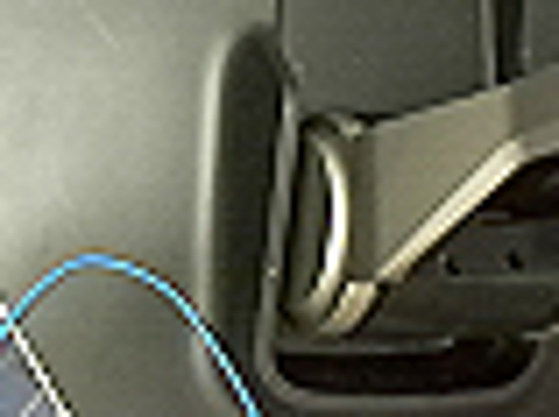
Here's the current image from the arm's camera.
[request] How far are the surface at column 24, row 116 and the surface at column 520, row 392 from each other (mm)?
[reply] I get 366 millimeters.
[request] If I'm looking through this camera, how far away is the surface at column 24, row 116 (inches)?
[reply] It's roughly 13.8 inches from the lens.
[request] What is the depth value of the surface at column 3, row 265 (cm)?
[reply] Estimated at 34.1 centimeters.
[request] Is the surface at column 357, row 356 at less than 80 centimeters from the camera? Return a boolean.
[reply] true
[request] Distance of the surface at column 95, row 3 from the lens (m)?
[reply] Looks like 0.368 meters.
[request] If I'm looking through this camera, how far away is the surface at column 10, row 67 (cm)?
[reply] Approximately 35.1 centimeters.
